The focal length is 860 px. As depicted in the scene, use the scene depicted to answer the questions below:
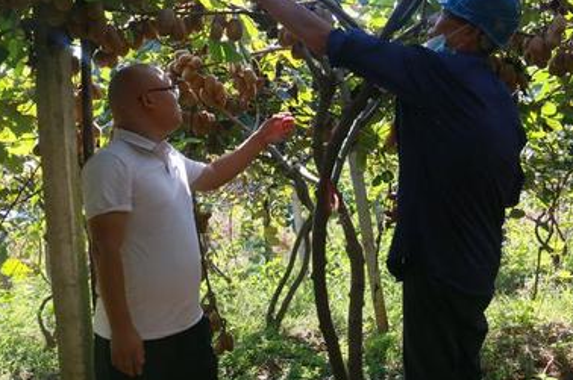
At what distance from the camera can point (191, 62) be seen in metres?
3.41

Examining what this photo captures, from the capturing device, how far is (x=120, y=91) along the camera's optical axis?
9.38 ft

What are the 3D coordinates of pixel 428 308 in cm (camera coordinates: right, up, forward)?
(44, -37, 266)

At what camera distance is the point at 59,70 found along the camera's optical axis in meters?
2.84

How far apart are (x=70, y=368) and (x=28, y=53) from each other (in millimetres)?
1090

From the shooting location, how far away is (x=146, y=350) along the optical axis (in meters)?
2.76

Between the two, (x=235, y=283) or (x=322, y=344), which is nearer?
(x=322, y=344)

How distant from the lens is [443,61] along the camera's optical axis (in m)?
2.47

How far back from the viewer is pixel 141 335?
8.97 feet

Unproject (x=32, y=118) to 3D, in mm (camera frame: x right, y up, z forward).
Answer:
(-1012, 282, 3460)

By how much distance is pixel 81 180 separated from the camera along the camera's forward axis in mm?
2974

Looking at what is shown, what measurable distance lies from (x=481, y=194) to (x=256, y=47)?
2.29 m

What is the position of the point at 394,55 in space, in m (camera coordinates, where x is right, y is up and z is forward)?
(0.30, 0.38, 2.41)

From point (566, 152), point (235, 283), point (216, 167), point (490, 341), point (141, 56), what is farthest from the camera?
point (235, 283)

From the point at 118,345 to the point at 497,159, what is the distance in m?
1.29

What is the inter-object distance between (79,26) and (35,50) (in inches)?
10.8

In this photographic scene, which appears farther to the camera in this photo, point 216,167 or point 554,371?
point 554,371

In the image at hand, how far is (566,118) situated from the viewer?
5.38 meters

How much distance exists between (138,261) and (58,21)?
769mm

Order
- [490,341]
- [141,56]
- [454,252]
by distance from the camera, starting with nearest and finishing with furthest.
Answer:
[454,252], [141,56], [490,341]

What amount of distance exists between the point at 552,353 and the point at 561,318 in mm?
1162

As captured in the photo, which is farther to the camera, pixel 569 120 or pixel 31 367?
pixel 31 367

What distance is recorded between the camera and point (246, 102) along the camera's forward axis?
3676 mm
